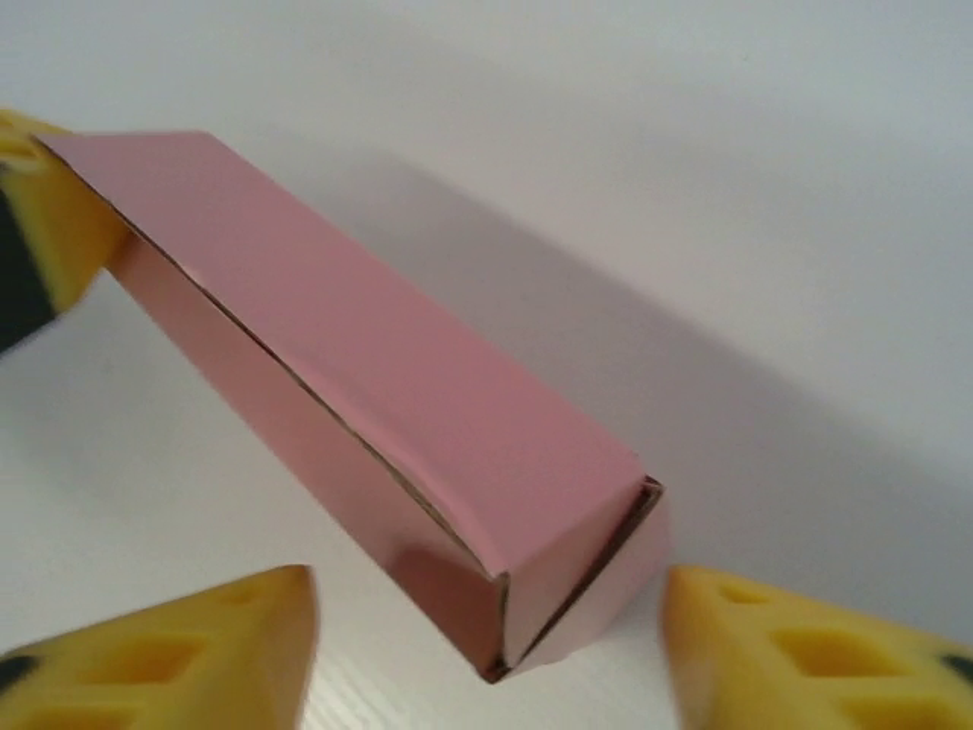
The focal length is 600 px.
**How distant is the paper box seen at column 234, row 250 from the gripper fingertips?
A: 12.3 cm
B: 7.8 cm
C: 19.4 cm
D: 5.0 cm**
B

